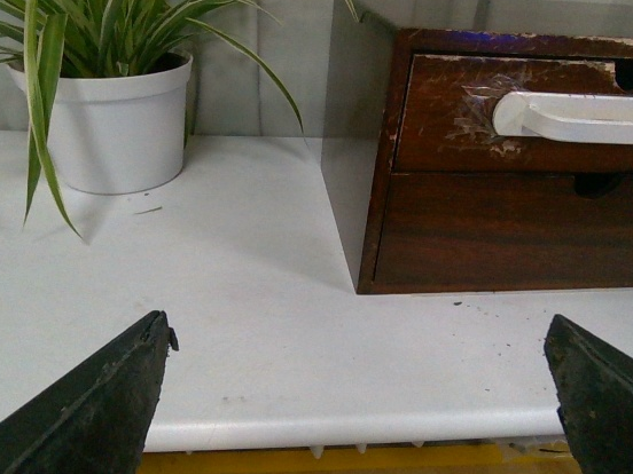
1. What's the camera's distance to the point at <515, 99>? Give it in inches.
11.7 in or so.
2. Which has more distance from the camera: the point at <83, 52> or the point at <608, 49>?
The point at <83, 52> is the farther one.
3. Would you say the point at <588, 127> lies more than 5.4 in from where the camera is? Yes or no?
Yes.
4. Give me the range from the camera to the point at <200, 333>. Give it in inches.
Its depth is about 13.3 in.
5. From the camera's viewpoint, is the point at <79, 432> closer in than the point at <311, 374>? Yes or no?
Yes.
